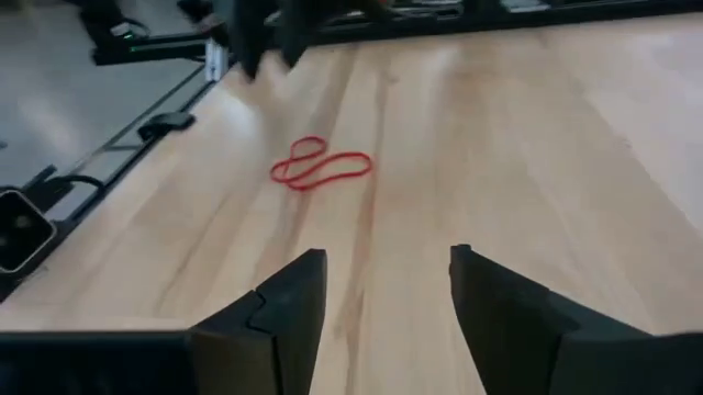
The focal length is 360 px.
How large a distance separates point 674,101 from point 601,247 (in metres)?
0.205

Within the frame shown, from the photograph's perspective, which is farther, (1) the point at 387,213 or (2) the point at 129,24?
(2) the point at 129,24

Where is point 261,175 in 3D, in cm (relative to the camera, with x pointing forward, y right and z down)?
(30.0, -7.7, -2.0)

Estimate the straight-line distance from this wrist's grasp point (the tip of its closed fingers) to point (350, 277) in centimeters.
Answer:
10.4

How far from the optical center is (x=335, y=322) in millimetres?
189

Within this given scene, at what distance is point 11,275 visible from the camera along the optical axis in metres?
0.233

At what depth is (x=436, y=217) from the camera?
0.778 feet

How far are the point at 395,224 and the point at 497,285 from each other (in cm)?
16.1

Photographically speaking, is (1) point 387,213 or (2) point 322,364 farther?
(1) point 387,213

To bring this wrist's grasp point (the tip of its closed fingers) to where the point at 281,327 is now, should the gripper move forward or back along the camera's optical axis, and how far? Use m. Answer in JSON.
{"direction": "back", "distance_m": 0.046}

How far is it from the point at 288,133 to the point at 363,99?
0.302 feet

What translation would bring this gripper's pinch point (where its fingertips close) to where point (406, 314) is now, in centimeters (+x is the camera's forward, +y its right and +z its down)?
(7.8, 1.8, 4.2)

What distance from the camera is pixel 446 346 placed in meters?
0.172

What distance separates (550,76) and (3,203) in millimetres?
475

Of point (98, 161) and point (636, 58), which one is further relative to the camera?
point (636, 58)

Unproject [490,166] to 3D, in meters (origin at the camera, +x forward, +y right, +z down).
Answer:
(0.271, 0.105, -0.025)

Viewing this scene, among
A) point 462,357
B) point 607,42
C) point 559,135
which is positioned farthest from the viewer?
point 607,42

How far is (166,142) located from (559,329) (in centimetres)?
39.2

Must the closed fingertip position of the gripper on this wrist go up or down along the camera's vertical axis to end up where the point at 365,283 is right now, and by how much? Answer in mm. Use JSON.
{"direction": "down", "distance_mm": 30}

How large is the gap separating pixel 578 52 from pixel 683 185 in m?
0.244

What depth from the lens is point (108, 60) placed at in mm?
592

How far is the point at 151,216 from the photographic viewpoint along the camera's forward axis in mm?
276

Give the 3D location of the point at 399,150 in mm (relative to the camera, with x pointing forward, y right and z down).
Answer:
(301, 39, -41)

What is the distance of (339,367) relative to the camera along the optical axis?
0.561ft

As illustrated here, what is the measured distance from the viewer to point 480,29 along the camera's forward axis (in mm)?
496

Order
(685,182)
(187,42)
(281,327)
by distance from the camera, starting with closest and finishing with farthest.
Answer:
(281,327), (685,182), (187,42)

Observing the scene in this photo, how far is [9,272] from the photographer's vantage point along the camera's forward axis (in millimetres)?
231
